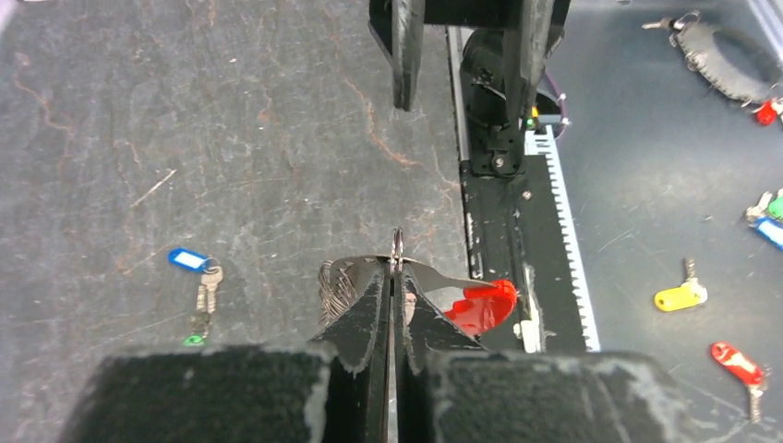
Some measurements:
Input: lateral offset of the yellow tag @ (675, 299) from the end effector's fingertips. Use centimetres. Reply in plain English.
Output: Estimate: 30.8 cm to the right.
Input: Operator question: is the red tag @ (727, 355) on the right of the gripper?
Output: Yes.
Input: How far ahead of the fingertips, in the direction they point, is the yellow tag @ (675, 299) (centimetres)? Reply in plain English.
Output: 12.8 cm in the pointing direction.
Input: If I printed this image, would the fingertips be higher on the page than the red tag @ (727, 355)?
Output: Yes.
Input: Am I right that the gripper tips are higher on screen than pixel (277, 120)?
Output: No.
